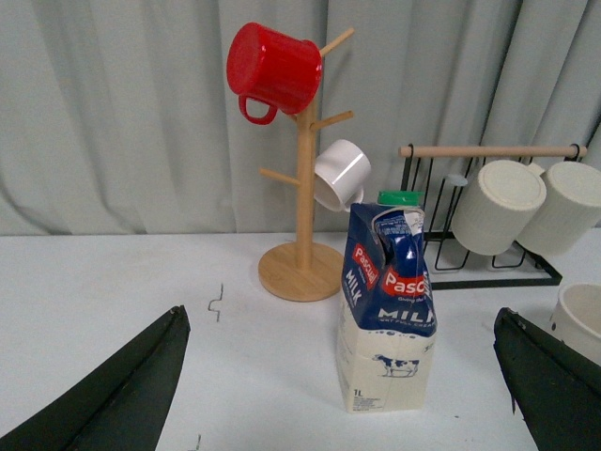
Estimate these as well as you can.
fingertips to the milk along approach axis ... 12.8 centimetres
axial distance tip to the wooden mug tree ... 33.3 centimetres
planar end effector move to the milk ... Right: 5.5 centimetres, then down: 11.6 centimetres
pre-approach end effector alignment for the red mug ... Left: 3.3 centimetres, then up: 2.8 centimetres
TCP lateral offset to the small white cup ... Right: 4.0 centimetres
